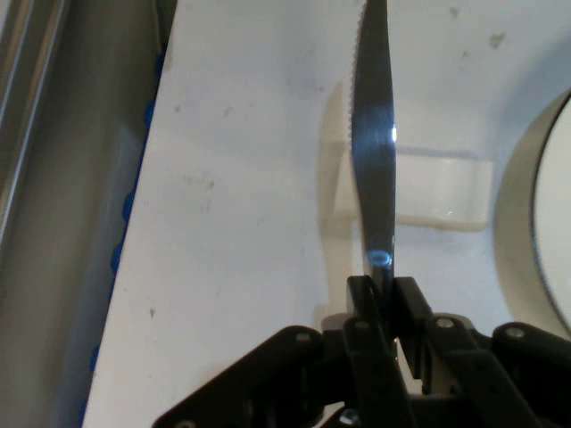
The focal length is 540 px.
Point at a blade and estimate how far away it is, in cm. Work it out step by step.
Position in the image: (373, 131)
Edge pixels: (351, 151), (394, 151)
Size in the image = 394 - 351 = 43 px
True size ~ 1.4 cm
Distance = focal length * true size / size in the image = 540 * 1.4 / 43 = 17.6 cm
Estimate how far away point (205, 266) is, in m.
0.296
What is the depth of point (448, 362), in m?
0.113
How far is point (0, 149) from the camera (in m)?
0.363
